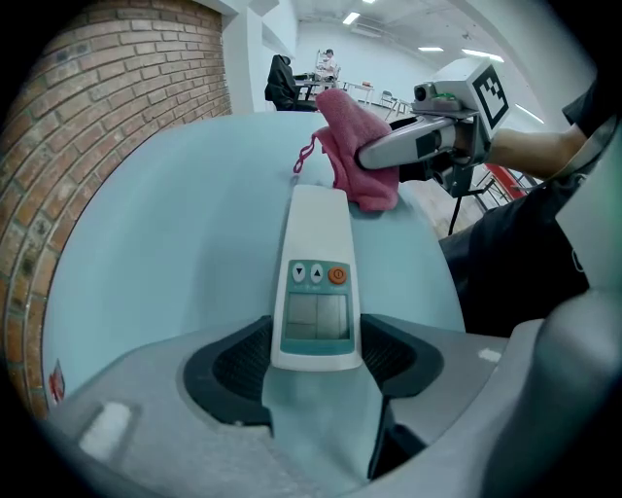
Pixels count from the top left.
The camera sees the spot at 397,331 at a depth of 6.2 cm.
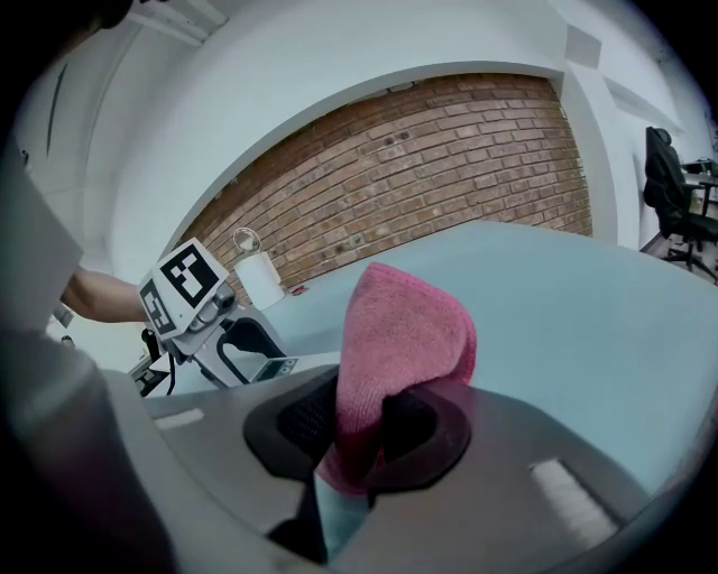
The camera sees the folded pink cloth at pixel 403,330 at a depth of 8.9 cm.
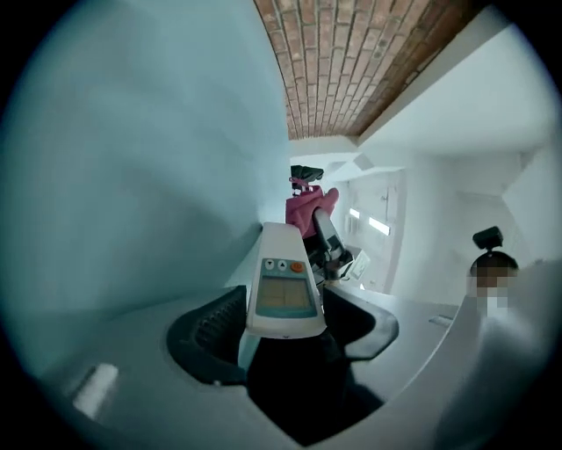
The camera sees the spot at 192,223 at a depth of 7.9 cm.
